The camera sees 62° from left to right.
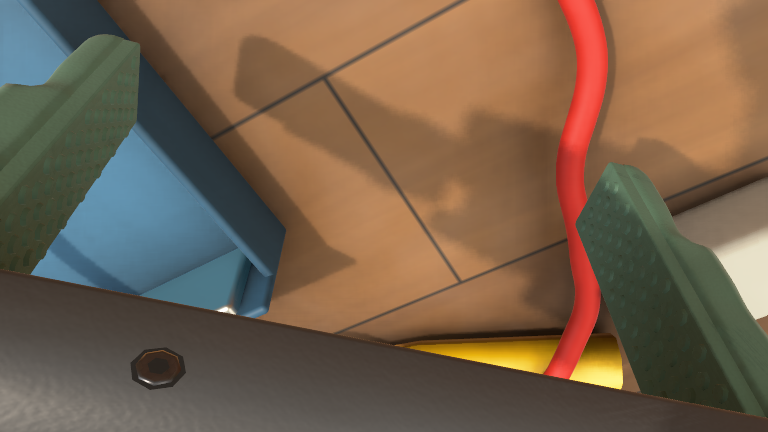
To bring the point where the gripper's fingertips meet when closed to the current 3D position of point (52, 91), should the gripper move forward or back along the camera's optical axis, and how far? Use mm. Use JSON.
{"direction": "back", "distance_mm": 40}

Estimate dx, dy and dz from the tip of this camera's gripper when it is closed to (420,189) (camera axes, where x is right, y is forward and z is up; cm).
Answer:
(1.3, 5.3, -0.9)

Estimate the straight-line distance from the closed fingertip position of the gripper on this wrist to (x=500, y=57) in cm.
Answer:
5.1

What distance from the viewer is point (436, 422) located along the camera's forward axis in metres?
0.062

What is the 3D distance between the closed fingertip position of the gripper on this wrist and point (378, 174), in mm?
50

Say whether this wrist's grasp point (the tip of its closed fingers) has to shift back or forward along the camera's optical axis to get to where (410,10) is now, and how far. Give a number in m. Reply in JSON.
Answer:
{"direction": "forward", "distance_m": 0.019}

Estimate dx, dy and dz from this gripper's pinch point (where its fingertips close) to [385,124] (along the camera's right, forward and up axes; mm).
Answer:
(2, 39, 10)

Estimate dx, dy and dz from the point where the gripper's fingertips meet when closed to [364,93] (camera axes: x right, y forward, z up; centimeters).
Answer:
(-0.4, 3.3, 1.8)

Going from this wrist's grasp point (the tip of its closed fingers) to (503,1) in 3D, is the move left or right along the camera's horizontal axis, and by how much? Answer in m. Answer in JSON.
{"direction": "right", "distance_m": 0.033}

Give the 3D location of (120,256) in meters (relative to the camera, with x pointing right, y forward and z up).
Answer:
(-0.090, 0.217, -0.014)

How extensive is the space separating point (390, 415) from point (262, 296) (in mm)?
129

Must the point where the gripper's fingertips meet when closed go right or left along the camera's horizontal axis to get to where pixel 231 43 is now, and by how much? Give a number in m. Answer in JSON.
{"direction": "left", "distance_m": 0.041}

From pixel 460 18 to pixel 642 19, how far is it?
49 millimetres

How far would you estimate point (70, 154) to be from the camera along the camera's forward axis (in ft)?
0.360

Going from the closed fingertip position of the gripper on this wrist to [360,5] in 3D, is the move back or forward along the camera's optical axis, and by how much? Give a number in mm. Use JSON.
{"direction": "forward", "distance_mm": 18}

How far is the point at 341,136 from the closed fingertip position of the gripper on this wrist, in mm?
44

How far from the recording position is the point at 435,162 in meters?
0.198

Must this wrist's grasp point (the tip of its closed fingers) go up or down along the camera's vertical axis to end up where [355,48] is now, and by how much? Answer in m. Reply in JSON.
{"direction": "up", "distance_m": 0.029}

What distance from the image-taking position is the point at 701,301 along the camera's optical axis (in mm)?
115
